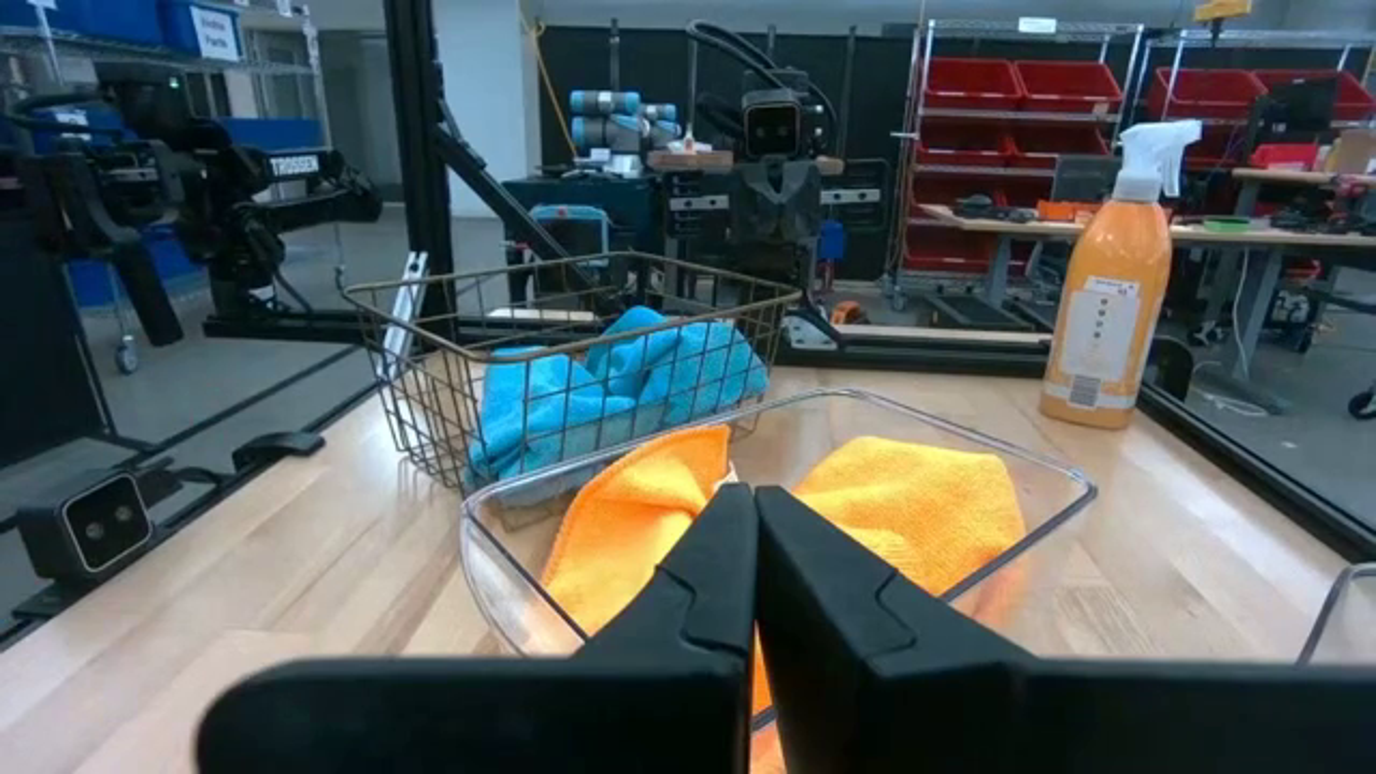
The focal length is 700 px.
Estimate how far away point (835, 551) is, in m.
0.081
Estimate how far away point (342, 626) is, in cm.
34.7
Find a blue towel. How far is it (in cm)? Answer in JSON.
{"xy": [667, 377], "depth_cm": 50.8}
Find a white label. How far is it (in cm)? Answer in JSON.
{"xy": [218, 52], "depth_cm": 339.3}
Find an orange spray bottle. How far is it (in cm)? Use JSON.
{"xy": [1121, 259], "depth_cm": 56.3}
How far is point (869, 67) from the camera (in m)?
3.886
